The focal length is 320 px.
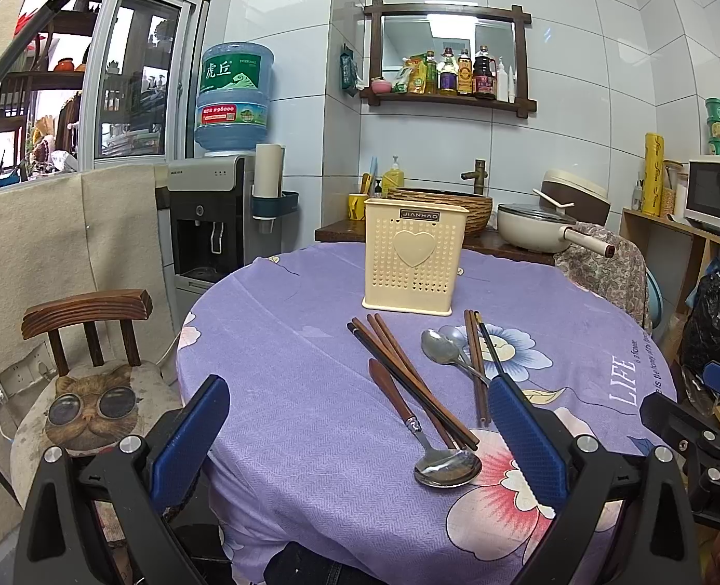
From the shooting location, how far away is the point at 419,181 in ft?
4.41

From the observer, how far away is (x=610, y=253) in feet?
2.15

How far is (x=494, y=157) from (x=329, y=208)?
0.76 metres

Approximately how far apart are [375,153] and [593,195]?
3.144ft

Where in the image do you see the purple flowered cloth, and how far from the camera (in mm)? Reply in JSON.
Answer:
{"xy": [304, 416], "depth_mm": 254}

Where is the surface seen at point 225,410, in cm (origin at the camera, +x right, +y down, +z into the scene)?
(-4.9, 4.3, 10.3)

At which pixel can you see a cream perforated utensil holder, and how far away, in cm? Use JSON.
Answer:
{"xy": [415, 261], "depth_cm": 43.4}

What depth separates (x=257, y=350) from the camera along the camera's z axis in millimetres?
345

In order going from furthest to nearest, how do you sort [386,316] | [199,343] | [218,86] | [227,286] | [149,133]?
[149,133], [218,86], [227,286], [386,316], [199,343]

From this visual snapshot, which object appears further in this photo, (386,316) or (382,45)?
(382,45)

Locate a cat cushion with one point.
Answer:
(92, 406)

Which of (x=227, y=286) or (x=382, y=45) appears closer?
(x=227, y=286)

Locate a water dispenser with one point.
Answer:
(212,219)

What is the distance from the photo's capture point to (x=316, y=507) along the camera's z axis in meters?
0.17

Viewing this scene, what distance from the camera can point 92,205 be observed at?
0.66 metres

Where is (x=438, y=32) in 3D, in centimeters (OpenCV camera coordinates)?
(36.2, -117.5, 105.9)

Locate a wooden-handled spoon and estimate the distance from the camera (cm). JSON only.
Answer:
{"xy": [413, 425], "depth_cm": 24.3}

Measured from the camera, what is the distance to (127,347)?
0.44m

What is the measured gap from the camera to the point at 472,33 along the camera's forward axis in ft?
3.33

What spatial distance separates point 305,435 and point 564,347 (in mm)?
339

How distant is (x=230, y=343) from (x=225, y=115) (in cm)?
82.7

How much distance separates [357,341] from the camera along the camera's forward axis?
14.93 inches
